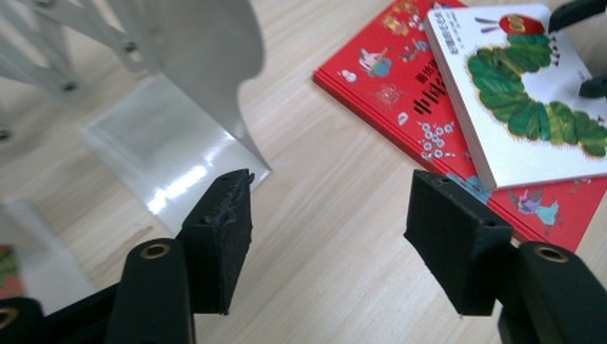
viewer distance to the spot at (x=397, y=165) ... 10 in
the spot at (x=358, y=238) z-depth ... 9 in
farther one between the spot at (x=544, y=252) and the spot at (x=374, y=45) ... the spot at (x=374, y=45)
